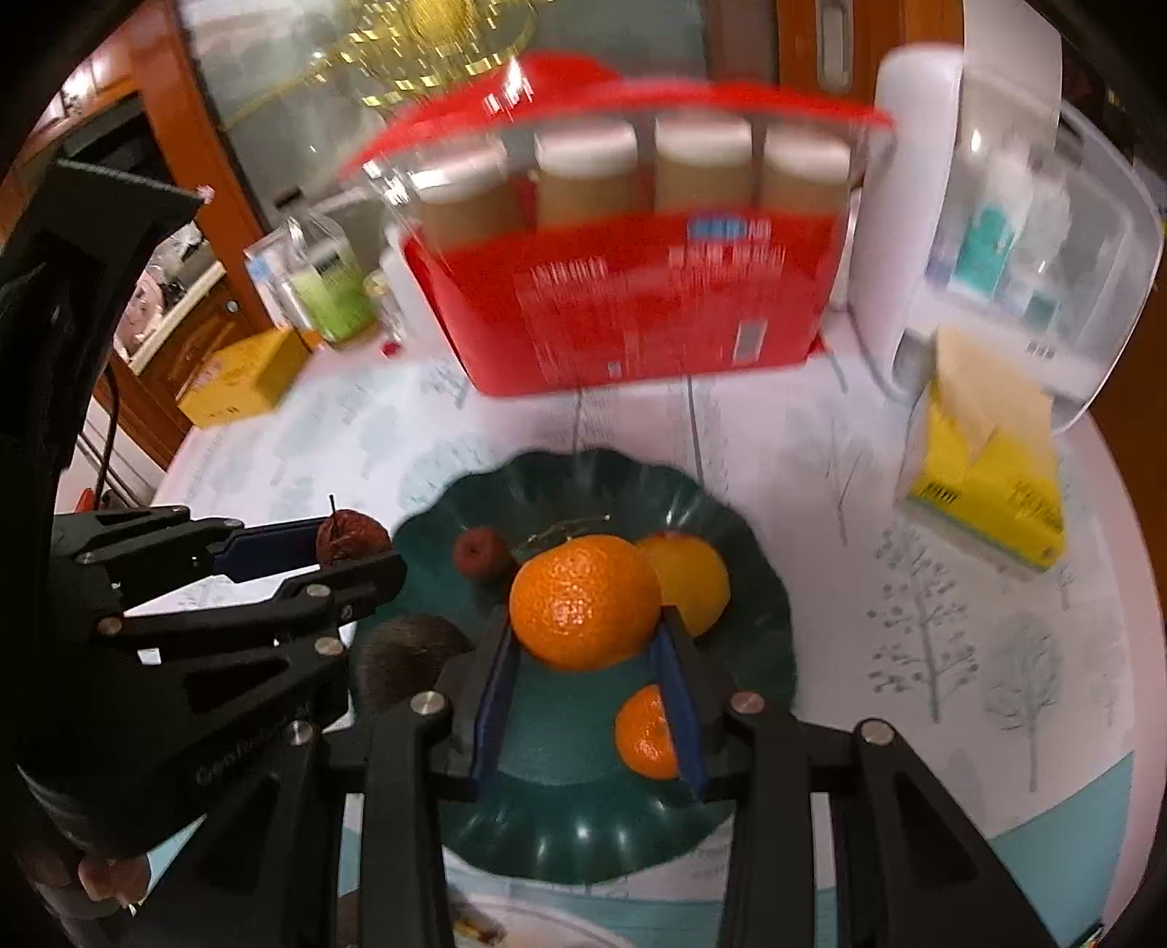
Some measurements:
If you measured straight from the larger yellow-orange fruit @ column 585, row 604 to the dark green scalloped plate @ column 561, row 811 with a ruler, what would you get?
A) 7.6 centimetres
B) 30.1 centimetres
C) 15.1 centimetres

C

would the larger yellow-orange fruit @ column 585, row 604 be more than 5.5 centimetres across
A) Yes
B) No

B

